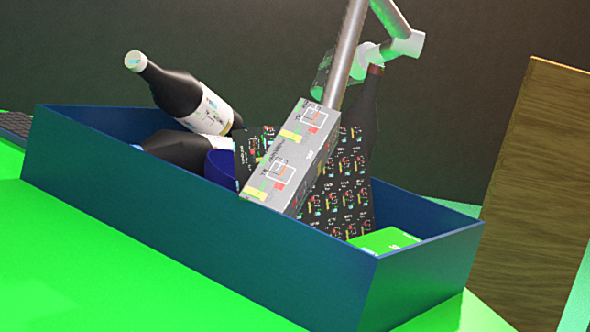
How far off is the box near (294, 159) from pixel (39, 162), in cm? Use a full sentence. The vector from pixel (39, 162) to the box near (294, 159) has a length of 41.4 cm.
In this picture, how far from the camera is the box near (294, 159), in cm? Use a full sentence. In this image, the depth of the box near (294, 159) is roughly 102.7 cm.
depth of the bottle near (185, 97) relative to pixel (10, 224), how much more
I need it in cm. Use a full sentence. The bottle near (185, 97) is more remote from the camera than pixel (10, 224) by 24.3 cm.
What is the distance between the camera and pixel (230, 171), in cm? Use a full sentence. In this image, the depth of pixel (230, 171) is roughly 128.9 cm.
